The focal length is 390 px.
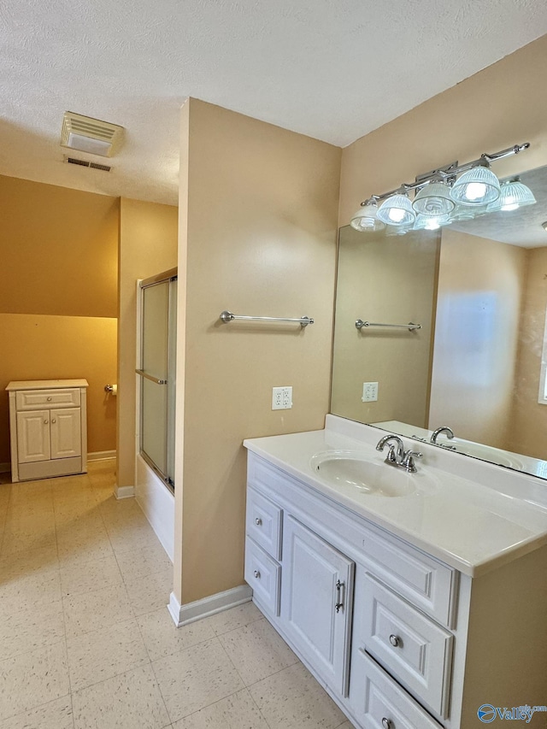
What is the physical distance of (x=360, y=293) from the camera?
206 centimetres

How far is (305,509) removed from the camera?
1.51 m

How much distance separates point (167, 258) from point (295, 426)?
1.88m

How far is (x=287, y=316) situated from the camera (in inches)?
78.0

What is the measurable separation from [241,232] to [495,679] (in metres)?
1.83

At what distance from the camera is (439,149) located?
159cm

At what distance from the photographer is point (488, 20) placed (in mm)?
1204

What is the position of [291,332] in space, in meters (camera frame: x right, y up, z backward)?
(0.09, 0.17, -2.00)

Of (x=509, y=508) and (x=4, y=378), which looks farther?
(x=4, y=378)

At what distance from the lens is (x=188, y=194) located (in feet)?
5.53

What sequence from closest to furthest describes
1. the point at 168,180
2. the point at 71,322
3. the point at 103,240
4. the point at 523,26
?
the point at 523,26
the point at 168,180
the point at 103,240
the point at 71,322

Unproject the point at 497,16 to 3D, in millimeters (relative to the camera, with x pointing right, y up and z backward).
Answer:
(691, 1071, -1188)

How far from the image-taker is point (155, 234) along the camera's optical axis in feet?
10.1

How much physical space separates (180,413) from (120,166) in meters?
1.62

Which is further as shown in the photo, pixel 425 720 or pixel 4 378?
pixel 4 378

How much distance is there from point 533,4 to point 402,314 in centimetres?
112

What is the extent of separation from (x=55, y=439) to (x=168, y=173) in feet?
8.34

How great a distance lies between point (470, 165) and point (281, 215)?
0.85 metres

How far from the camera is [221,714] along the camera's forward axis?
1.40 metres

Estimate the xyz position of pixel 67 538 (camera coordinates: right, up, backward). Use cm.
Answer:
(-136, -115, -254)

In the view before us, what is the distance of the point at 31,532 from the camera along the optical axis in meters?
2.59

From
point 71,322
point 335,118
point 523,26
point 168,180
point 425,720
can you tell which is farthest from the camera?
point 71,322
